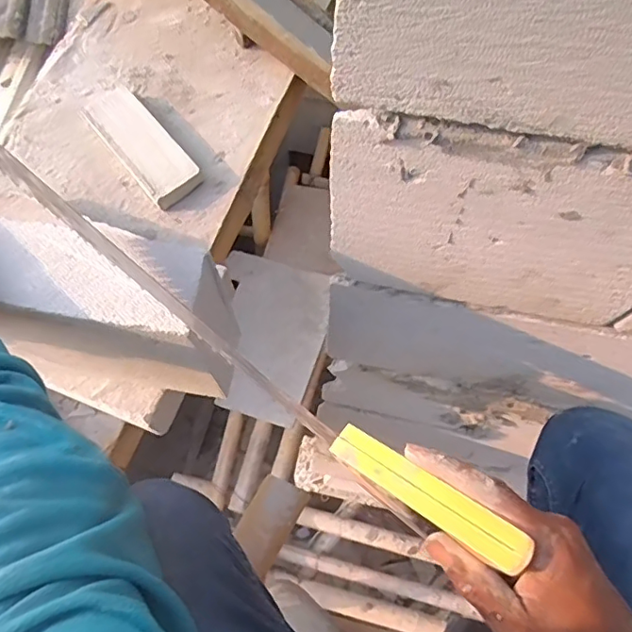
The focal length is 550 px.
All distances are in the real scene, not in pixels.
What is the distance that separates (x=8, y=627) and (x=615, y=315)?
45.8 centimetres

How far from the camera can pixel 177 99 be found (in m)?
0.804

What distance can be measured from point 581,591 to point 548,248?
222mm

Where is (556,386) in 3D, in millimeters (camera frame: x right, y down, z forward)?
(269, 79, 613)

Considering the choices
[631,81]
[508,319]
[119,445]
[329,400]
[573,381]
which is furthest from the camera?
[329,400]

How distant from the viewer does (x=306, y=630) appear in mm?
609

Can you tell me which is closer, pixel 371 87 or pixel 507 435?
pixel 371 87

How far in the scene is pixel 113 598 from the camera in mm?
231

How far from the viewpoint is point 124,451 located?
0.657 metres

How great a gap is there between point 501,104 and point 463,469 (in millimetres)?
192

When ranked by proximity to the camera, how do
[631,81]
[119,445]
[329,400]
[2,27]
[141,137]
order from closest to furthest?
1. [631,81]
2. [119,445]
3. [141,137]
4. [329,400]
5. [2,27]

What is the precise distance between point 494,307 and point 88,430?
1.551 feet

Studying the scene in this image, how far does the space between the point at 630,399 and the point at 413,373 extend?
0.777 feet

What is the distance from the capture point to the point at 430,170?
339 mm

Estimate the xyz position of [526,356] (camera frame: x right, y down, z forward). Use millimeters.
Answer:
(215, 41, 558)

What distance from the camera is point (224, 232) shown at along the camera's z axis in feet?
2.447

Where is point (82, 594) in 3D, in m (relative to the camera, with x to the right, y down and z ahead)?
(-0.097, 0.115, 0.226)

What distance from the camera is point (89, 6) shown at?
84.6 centimetres

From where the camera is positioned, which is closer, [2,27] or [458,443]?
[458,443]

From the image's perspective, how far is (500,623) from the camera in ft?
0.898

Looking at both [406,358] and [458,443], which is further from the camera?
[458,443]

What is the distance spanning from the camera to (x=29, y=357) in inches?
22.16

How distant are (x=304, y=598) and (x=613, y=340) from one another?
442 mm
